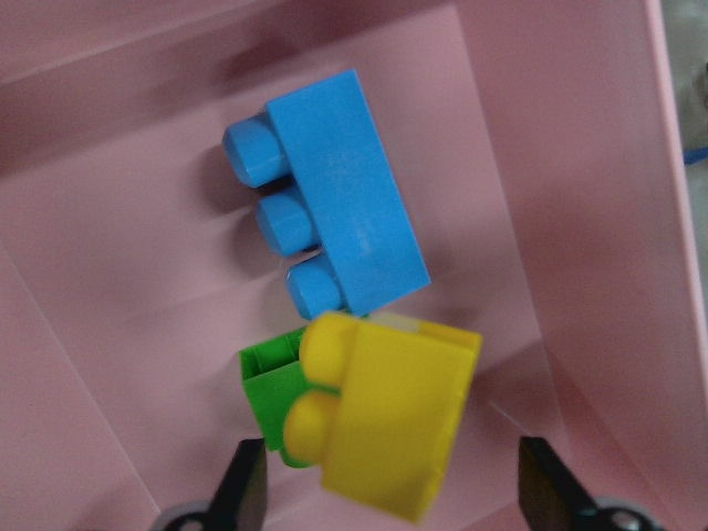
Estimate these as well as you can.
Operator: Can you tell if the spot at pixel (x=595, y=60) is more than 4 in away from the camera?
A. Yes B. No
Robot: A
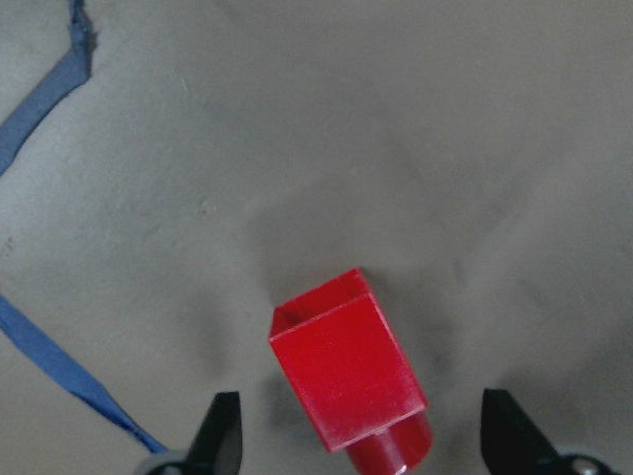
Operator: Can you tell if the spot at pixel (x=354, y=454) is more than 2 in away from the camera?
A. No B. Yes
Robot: B
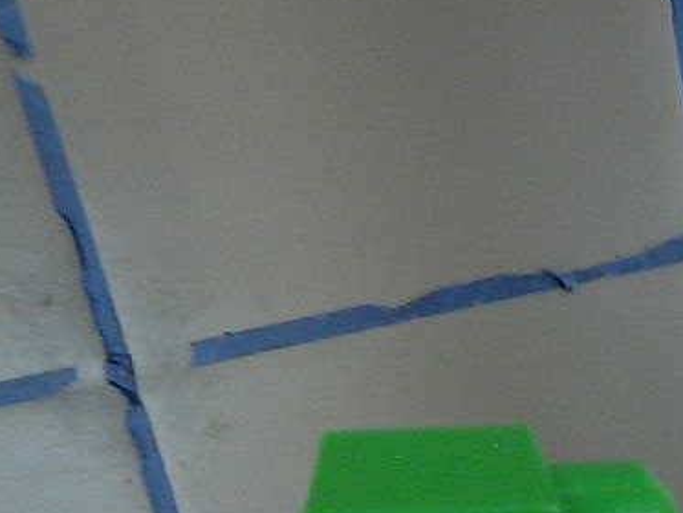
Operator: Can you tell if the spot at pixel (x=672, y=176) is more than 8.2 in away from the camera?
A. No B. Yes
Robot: B
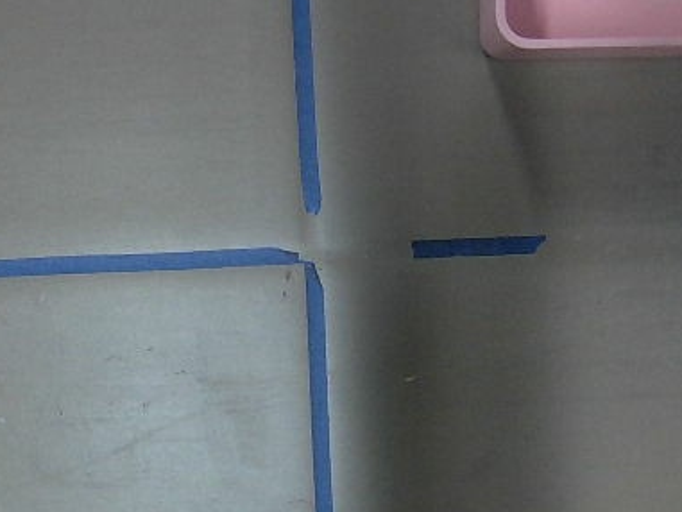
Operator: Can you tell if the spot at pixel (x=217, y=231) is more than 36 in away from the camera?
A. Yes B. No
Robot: B
